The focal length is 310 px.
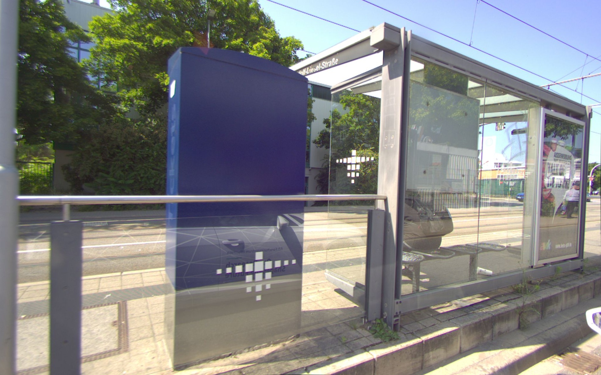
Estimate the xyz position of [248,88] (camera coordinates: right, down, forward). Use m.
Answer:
(-0.36, -0.65, 2.04)

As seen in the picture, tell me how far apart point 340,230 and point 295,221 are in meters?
6.29

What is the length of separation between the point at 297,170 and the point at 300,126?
32 centimetres

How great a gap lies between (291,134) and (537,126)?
3290 millimetres

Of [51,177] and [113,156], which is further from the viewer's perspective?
[51,177]

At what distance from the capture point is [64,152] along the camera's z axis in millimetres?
17821

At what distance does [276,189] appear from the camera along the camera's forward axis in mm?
2173

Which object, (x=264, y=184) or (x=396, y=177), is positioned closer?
(x=264, y=184)

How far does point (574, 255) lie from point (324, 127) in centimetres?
2078

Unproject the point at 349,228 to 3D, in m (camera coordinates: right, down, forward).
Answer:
(1.29, 1.05, 8.58)

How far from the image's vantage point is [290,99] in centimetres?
220

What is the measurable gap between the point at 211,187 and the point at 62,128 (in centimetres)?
1376

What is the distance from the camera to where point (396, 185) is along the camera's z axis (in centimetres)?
249

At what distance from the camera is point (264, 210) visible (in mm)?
2132

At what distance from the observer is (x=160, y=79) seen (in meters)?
2.07

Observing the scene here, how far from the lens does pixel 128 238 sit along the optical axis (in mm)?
6377

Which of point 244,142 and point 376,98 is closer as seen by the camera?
point 244,142

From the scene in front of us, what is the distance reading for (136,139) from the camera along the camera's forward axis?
1371 centimetres

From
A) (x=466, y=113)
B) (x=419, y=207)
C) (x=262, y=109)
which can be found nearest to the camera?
(x=262, y=109)

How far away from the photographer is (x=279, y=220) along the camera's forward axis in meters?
2.18

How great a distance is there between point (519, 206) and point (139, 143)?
14.5 meters

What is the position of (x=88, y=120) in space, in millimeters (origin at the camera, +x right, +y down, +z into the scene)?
(-8691, -2706, 12521)

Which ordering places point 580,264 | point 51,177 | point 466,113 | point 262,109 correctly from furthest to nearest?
point 51,177 → point 580,264 → point 466,113 → point 262,109
